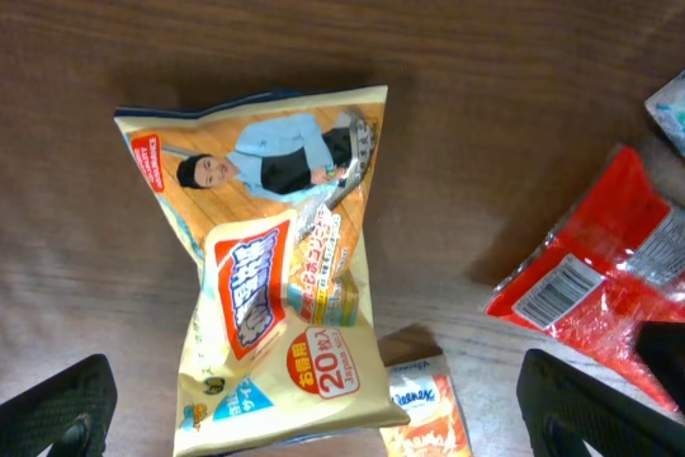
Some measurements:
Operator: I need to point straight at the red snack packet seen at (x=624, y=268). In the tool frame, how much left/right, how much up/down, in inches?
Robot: right by 6.5 / down by 1.7
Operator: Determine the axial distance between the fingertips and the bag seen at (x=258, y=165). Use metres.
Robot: 0.118
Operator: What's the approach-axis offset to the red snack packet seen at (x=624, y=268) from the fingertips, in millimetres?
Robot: 118
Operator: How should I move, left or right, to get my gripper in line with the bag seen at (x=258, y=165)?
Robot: left
